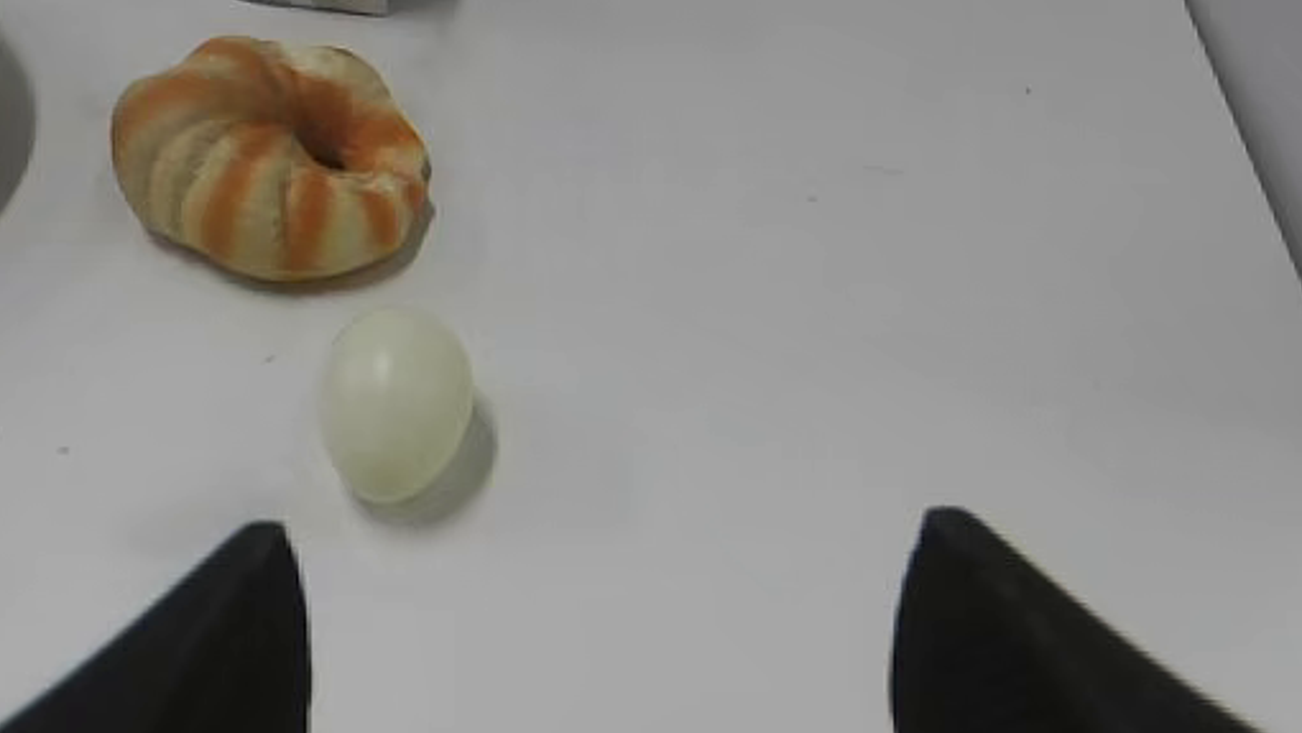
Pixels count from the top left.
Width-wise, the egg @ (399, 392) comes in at 1.7 inches.
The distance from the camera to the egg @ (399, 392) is 13.8 inches.
